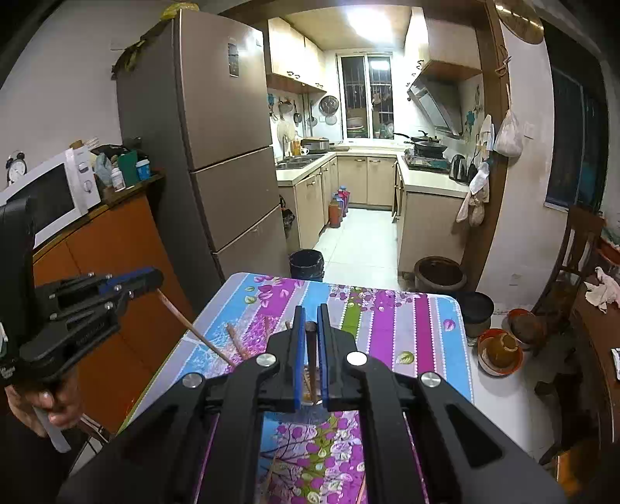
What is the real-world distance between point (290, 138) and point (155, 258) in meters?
2.371

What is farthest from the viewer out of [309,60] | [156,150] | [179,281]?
[309,60]

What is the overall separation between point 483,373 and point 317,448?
1.296m

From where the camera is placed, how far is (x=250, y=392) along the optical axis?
62 mm

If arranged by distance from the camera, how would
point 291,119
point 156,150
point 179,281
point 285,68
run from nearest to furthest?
1. point 156,150
2. point 179,281
3. point 285,68
4. point 291,119

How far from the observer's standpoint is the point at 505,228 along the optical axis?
3.536ft

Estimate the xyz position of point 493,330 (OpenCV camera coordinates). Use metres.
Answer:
(1.173, 0.483, 1.150)

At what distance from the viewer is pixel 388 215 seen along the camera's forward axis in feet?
9.816

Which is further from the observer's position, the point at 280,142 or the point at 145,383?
the point at 280,142

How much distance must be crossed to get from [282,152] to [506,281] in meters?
2.557

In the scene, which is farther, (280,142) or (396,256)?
(280,142)

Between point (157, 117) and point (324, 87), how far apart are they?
2.693m

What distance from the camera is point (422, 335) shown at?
21.66 inches

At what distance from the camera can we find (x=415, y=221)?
1.557m

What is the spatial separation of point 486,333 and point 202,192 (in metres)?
1.750

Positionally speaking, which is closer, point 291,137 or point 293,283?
point 293,283

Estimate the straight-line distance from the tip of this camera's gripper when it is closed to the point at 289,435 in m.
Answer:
0.406

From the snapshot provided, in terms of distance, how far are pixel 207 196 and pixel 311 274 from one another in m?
1.028

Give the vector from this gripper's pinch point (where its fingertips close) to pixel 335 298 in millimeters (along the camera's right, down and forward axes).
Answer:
(70, 91, 577)

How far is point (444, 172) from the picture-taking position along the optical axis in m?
1.781

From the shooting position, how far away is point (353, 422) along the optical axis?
0.388 m

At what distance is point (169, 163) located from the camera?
791 mm

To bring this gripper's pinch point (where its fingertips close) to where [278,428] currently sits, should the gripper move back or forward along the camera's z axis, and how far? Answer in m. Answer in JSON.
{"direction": "forward", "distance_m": 0.258}

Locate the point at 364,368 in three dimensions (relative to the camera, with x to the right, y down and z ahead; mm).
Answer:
(18, 39, 74)

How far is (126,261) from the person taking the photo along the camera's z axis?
744 millimetres

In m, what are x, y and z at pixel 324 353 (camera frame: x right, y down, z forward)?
(0.005, 0.039, 0.089)

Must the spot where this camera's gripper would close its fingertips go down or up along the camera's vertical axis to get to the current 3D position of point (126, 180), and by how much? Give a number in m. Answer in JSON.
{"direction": "up", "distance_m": 0.330}
